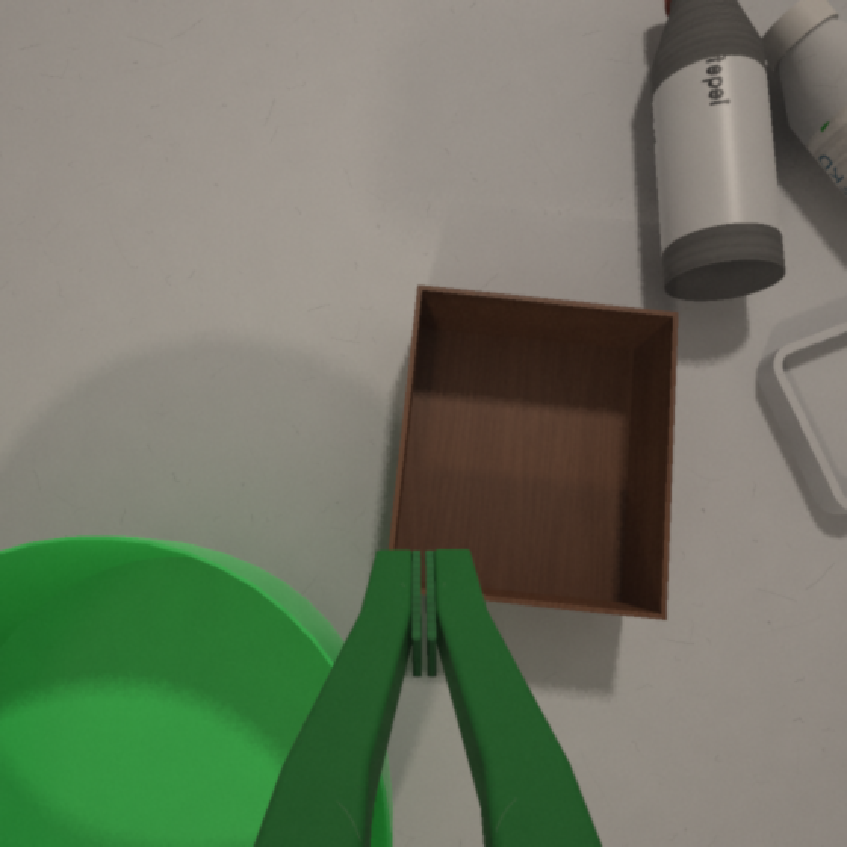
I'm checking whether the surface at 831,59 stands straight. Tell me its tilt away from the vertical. 47 deg.
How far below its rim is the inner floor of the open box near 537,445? 46 millimetres.
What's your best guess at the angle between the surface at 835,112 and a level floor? 63 deg.
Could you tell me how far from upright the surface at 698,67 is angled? 57 deg.
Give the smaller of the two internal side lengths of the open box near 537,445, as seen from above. 95 millimetres.
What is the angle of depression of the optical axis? 80 deg.
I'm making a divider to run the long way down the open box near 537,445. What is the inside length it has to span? 109 millimetres.
